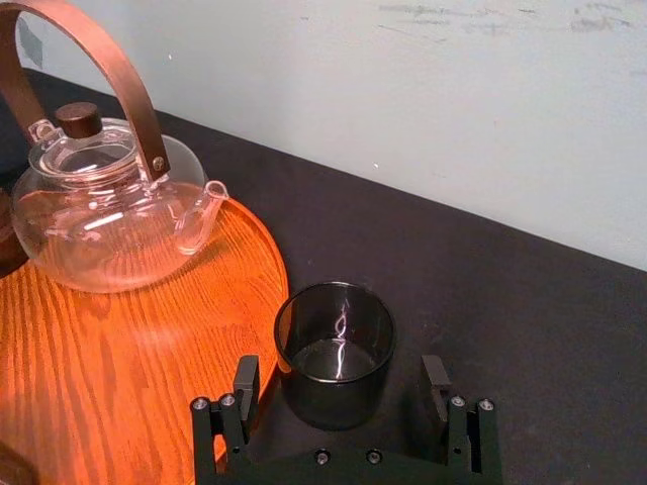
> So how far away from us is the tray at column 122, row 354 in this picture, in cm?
roughly 26.5 cm
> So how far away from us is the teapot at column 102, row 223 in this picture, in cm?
roughly 26.6 cm
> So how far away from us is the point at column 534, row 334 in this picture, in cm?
roughly 27.8 cm
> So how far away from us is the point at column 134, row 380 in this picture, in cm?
roughly 25.1 cm
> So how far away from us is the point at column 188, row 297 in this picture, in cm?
roughly 30.1 cm
